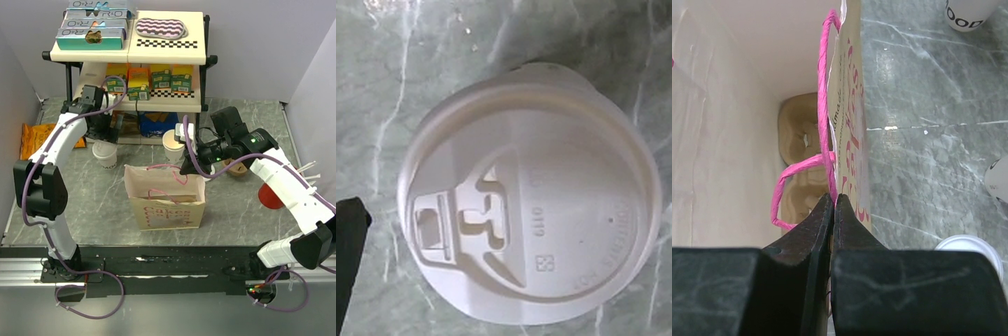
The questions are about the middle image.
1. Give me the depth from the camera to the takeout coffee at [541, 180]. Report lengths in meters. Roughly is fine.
around 0.17 m
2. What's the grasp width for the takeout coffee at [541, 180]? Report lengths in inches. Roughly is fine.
around 3 in
